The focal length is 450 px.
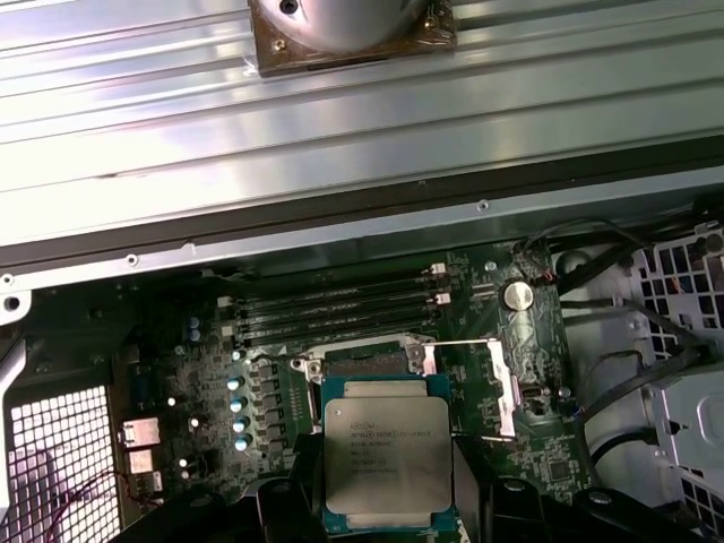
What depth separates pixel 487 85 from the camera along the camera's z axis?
33.8 cm

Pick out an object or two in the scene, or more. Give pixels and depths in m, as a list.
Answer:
- cpu [389, 451]: 0.150 m

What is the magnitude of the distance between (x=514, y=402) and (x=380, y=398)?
13.6 centimetres

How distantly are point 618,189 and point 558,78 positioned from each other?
8.09 inches

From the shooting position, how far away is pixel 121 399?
0.960 ft

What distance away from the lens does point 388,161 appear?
337mm

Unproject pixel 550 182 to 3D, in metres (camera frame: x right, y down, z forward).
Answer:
(0.073, -0.037, 0.173)

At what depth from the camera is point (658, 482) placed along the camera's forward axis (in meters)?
0.316

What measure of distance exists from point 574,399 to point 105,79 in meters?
0.426

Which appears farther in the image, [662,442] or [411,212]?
[662,442]

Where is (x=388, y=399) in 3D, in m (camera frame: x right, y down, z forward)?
(0.009, 0.042, 0.154)

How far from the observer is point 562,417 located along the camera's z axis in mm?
308

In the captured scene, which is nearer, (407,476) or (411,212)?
(407,476)

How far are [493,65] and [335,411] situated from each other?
30.0 centimetres

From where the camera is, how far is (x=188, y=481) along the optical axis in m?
0.302

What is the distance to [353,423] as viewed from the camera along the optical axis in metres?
0.152

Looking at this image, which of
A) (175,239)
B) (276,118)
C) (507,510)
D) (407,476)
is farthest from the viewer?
(276,118)

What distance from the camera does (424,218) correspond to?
17.4 centimetres
